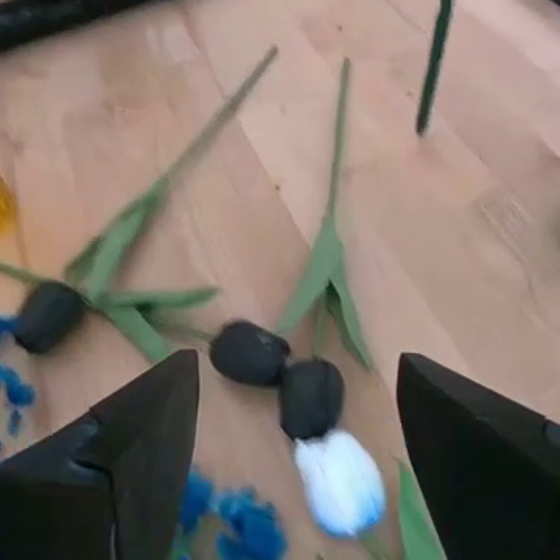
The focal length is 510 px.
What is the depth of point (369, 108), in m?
0.401
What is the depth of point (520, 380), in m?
0.273
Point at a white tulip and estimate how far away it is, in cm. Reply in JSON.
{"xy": [338, 481], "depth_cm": 22.9}
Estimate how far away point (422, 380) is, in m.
0.092
